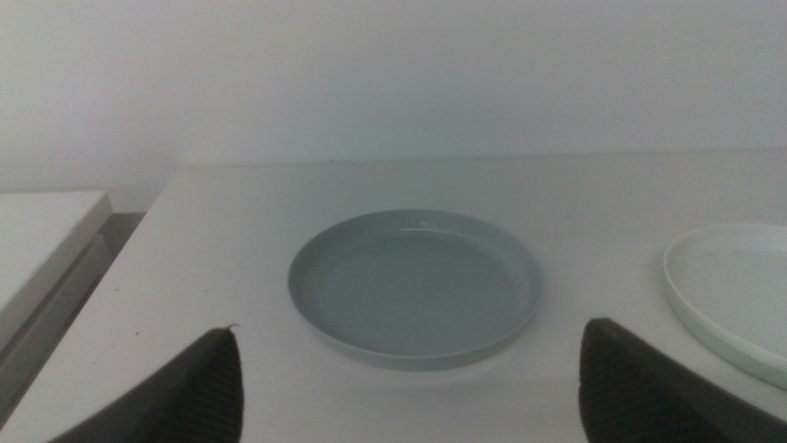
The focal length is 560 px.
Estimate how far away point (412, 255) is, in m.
0.456
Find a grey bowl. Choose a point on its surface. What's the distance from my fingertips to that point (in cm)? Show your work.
Where the fingertips would meet: pixel (411, 366), depth: about 11.9 cm
Grey bowl: pixel (416, 282), depth: about 42.4 cm
Ahead = object depth - fingertip depth = 42.4 - 11.9 = 30.5 cm
Right of the fingertips: about 1.4 cm
Down from the fingertips: about 1.5 cm
Distance = sqrt(ahead^2 + right^2 + down^2) = sqrt(30.5^2 + 1.4^2 + 1.5^2) = 30.6 cm
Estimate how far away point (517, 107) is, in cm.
61.3
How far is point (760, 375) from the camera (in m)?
0.340
